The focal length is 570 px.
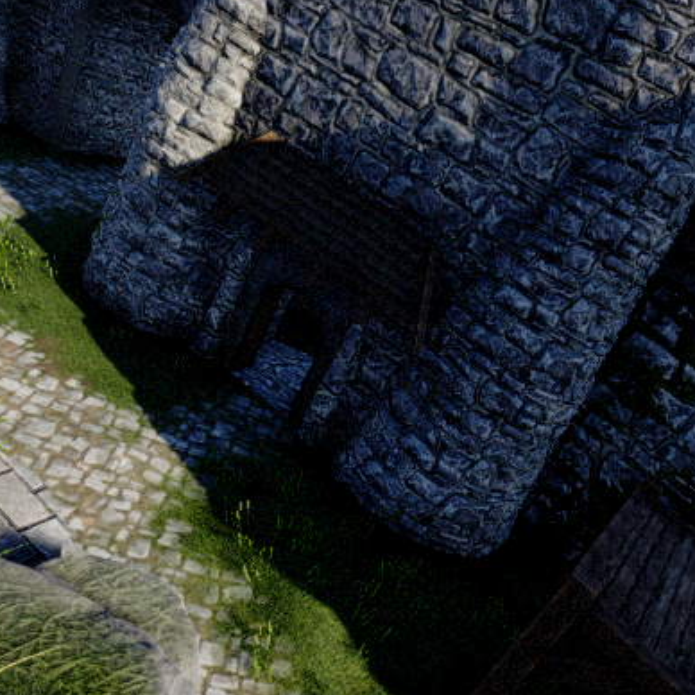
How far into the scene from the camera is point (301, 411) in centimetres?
1304

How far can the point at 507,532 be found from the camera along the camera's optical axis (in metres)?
11.5

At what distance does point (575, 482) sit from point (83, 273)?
486 inches

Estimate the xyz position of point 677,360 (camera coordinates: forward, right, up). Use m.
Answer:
(10.23, 6.32, -0.25)

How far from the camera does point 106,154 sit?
22208mm

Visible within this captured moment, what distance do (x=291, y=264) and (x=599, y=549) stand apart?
8.11m

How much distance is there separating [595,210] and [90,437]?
9240 mm

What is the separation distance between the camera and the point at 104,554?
344 inches

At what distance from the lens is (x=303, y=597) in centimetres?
883

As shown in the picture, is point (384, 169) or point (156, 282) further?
point (156, 282)

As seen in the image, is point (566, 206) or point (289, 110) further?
point (289, 110)

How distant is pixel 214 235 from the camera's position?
43.7 ft

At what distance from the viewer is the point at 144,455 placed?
34.6ft

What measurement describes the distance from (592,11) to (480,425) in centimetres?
691

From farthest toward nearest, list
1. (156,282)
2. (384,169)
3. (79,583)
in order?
1. (156,282)
2. (384,169)
3. (79,583)

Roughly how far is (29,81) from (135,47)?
3.63 meters

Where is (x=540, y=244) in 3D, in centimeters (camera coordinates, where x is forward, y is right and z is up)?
(923, 325, 173)

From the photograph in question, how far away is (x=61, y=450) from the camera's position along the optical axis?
33.0 feet

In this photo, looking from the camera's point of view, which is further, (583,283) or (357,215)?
(357,215)

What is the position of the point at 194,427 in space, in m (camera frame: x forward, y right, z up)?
(11.69, -2.90, -1.54)

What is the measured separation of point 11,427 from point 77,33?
14.2 meters

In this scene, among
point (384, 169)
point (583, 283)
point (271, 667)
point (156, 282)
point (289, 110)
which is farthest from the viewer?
point (156, 282)

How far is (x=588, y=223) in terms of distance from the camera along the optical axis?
28.7 ft
